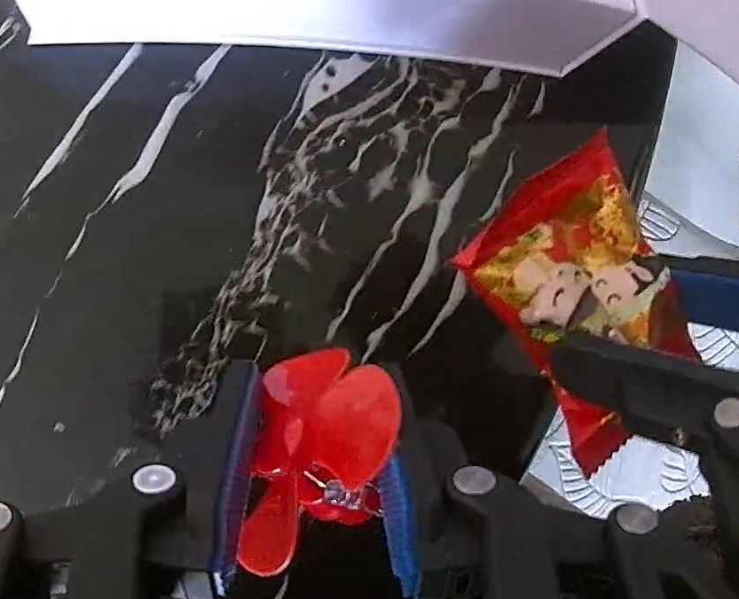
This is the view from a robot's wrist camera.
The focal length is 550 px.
Which would the camera see as farther away: the spot at (404, 215) or the spot at (294, 398)? The spot at (404, 215)
Could you estimate how far the spot at (372, 9) is from the camera? (in centimeters) Round it. 16 centimeters
How far is it from the spot at (397, 180) over to the spot at (236, 385)? (in centimeters) Round it. 11 centimeters
What depth does the camera see the spot at (80, 388) at? (in centimeters) Round it. 16 centimeters
How far is the spot at (397, 180) from me, looking through this camera? (in centimeters) Round it. 20 centimeters
Distance from the spot at (80, 92) to the spot at (404, 215)? (in centimeters) Round it. 13 centimeters
What's the distance to the spot at (236, 385) from the camera position? (in centimeters) Round it. 11 centimeters
